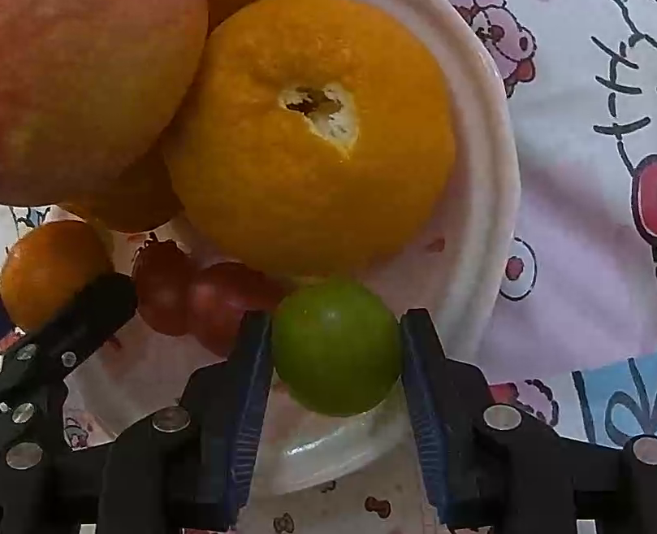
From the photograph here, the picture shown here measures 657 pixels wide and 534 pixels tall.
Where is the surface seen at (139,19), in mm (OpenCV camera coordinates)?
(-36, -45, 80)

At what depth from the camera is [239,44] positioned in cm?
11.1

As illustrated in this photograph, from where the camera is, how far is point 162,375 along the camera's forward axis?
190 millimetres

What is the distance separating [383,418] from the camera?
0.131 meters

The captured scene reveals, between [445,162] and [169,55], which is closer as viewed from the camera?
[169,55]

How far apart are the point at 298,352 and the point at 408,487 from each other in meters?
0.070

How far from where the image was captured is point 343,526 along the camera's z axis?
6.19 inches

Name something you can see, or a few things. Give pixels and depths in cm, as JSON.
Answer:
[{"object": "red fruits", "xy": [209, 301], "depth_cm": 16.1}, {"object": "green lime", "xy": [336, 362], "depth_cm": 11.5}, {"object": "plate", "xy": [485, 162], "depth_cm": 12.8}]

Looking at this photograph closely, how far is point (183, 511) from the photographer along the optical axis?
6.8cm

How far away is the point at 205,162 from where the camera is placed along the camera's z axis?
11.7 centimetres

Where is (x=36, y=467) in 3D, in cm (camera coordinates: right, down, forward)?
(-4.7, 3.4, 6.7)

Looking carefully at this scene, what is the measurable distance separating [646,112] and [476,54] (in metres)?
0.055

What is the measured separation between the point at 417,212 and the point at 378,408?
0.054 meters

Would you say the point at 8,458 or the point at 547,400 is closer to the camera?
the point at 8,458

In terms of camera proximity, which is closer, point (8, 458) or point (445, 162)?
point (8, 458)

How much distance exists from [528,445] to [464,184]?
0.081 m

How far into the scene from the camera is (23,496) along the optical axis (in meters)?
0.061

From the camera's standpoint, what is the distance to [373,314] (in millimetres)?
118
